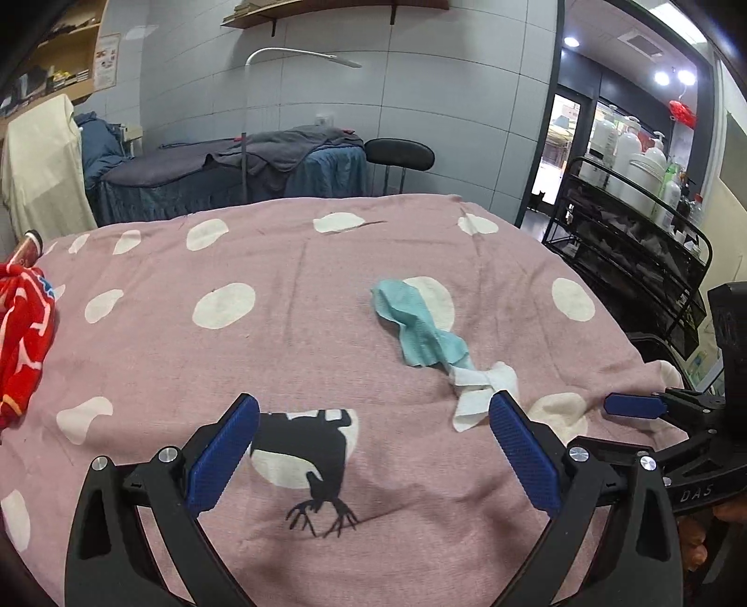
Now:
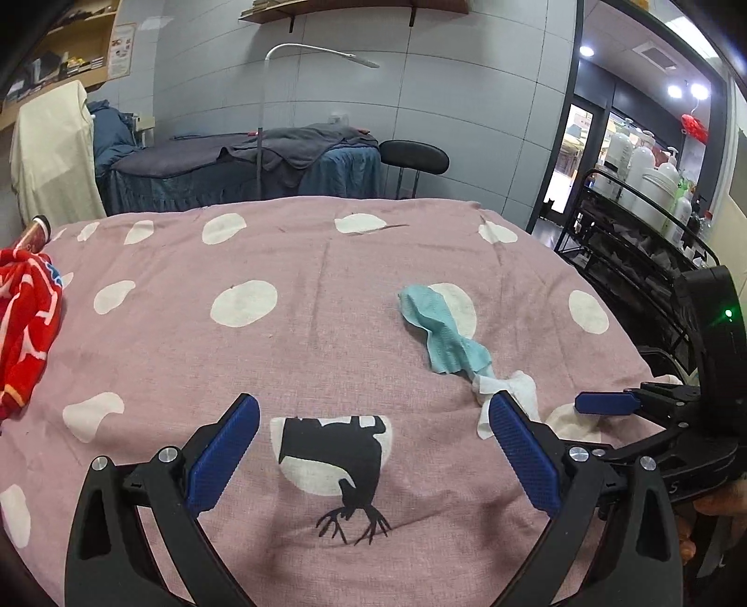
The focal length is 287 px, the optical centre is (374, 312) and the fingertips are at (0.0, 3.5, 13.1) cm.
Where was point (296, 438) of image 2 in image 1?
[265, 432]
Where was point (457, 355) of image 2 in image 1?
[431, 347]
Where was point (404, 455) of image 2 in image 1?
[370, 448]
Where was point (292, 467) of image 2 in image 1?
[262, 460]
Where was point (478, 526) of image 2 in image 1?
[449, 521]
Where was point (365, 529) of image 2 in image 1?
[333, 522]
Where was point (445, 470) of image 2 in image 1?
[415, 463]
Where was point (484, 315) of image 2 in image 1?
[462, 307]
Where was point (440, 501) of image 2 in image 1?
[407, 494]
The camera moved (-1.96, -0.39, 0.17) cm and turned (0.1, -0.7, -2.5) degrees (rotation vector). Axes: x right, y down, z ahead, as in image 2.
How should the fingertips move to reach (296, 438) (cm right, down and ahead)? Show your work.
In image 1: (265, 432)
Lens distortion: too large to triangulate
Estimated depth ≈ 14.1 cm
Right of the camera ≈ -4.3 cm
Down from the camera ≈ 6.8 cm
Offset = (right, down, depth) − fingertips = (-4.3, 6.8, 14.1) − (0.0, 3.5, 13.1) = (-4.3, 3.3, 1.0) cm
Between the fingers? no
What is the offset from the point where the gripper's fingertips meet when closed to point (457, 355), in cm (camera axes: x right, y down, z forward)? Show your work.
In image 1: (431, 347)
Lens distortion: small
With the camera's turn undone = (431, 347) rotated by (-0.1, 0.7, 2.5) degrees = (433, 350)
Parallax in x = 433 − 457 = -24 px
Pixels from centre = 433 − 374 = 59 px
Depth = (focal length × move right − pixels from centre × move ahead) / parallax = (287 × (-1.96) − 59 × 0.17) / (-24) = (-562.52 − 10.03) / (-24) = -572.55 / (-24) = 23.9 cm
Right of the camera ≈ 7.1 cm
Down from the camera ≈ 3.6 cm
Offset = (right, down, depth) − fingertips = (7.1, 3.6, 23.9) − (0.0, 3.5, 13.1) = (7.1, 0.1, 10.8) cm
Between the fingers? no
